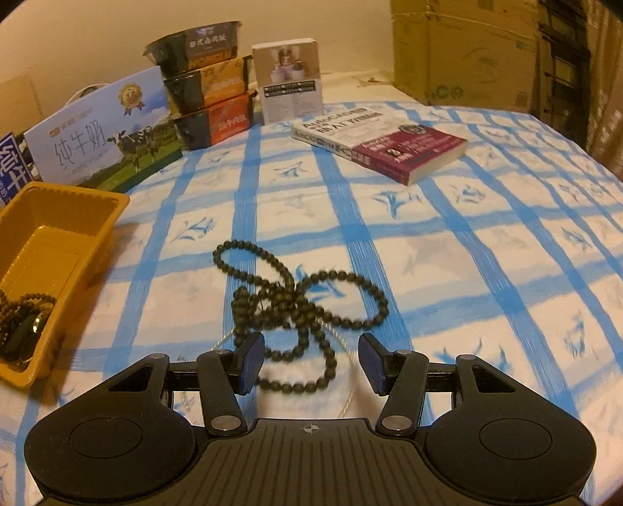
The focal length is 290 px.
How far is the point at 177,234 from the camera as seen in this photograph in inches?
12.66

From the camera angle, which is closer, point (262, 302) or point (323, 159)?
point (262, 302)

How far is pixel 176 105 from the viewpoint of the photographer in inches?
17.96

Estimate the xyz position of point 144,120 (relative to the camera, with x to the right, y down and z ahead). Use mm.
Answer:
(-297, -266, 407)

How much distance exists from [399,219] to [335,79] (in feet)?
2.672

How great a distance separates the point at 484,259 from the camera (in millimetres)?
249

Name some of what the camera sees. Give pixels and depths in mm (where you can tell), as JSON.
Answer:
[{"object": "thin silver chain", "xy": [350, 396]}, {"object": "small white box", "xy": [290, 80], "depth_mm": 509}, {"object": "long dark bead necklace", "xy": [296, 300]}, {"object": "book", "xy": [382, 144], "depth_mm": 399}]

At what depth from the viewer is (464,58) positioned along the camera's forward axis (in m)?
0.535

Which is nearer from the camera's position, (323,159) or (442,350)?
(442,350)

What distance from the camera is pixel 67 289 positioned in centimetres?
21.0

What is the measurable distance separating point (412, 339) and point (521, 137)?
614 mm

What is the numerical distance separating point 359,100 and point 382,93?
12.2cm

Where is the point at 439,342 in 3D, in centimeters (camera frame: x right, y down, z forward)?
(9.5, 5.4, 19.6)

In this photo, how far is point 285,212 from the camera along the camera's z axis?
0.328 metres

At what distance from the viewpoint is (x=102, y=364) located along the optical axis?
0.202 metres

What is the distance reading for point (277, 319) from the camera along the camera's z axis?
0.740 ft

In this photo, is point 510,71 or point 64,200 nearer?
point 64,200

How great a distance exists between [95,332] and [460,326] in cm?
33.4
